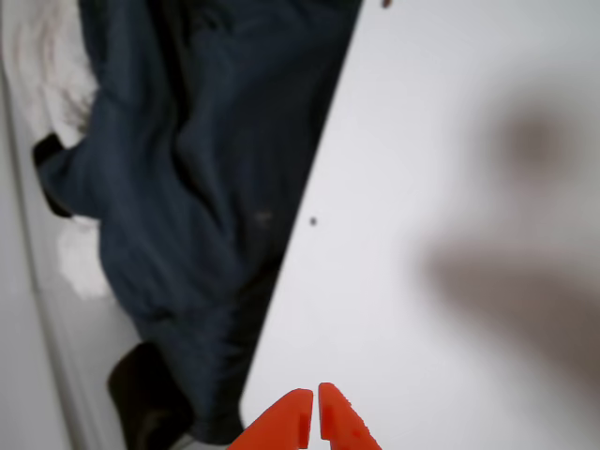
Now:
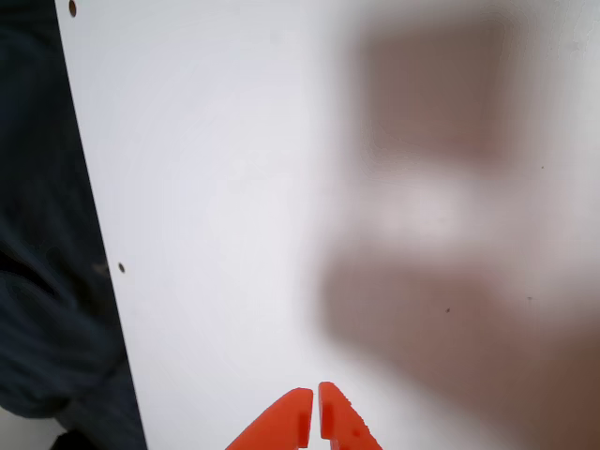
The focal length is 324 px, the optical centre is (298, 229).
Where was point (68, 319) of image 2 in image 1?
[219, 249]
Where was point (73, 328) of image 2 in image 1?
[218, 257]
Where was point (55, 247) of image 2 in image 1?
[238, 189]
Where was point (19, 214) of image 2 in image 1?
[226, 155]
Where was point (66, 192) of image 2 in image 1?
[266, 149]
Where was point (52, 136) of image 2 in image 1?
[277, 101]
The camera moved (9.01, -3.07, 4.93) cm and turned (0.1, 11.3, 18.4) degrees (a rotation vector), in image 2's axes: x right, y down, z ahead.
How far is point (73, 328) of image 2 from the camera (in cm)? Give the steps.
Same point in image 1: (218, 257)
Lens distortion: small
Corrected for the turn = (218, 257) rotated by (-0.1, -11.3, -18.4) degrees = (161, 296)
Parallax in x = 161 − 73 = 88 px
Pixels from centre = 161 − 298 = -137 px
Depth = (focal length × move right − pixels from centre × move ahead) / parallax = (324 × 9.01 − (-137) × 4.93) / 88 = (2919.24 − (-675.41)) / 88 = 3594.65 / 88 = 40.8 cm
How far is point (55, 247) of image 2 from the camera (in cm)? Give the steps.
Same point in image 1: (238, 189)
Lens distortion: small
Corrected for the turn = (238, 189) rotated by (-0.1, -11.3, -18.4) degrees = (159, 220)
Parallax in x = 159 − 55 = 104 px
Pixels from centre = 159 − 298 = -139 px
Depth = (focal length × move right − pixels from centre × move ahead) / parallax = (324 × 9.01 − (-139) × 4.93) / 104 = (2919.24 − (-685.27)) / 104 = 3604.51 / 104 = 34.7 cm
